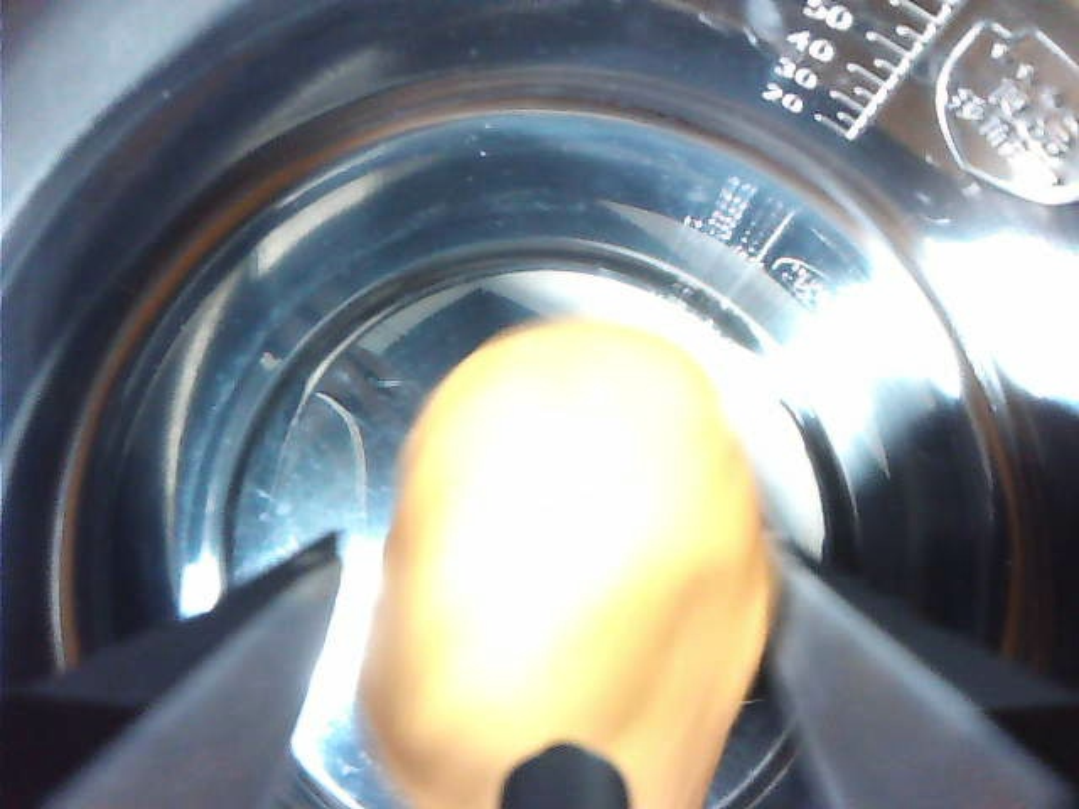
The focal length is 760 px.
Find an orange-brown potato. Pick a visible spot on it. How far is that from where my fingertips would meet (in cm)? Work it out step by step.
Where the fingertips would meet: pixel (552, 548), depth ~ 13.4 cm
Orange-brown potato: pixel (574, 540), depth ~ 9.6 cm
Ahead = object depth - fingertip depth = 9.6 - 13.4 = -3.8 cm
Right of the fingertips ~ 0.3 cm
Down from the fingertips ~ -0.8 cm
Total distance = sqrt(ahead**2 + right**2 + down**2) = sqrt((-3.8)**2 + 0.3**2 + (-0.8)**2) = 3.9 cm
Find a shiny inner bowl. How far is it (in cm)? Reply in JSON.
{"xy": [167, 268], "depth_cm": 14.1}
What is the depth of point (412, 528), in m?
0.103
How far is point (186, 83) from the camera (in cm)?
11.9
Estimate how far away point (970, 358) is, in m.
0.137
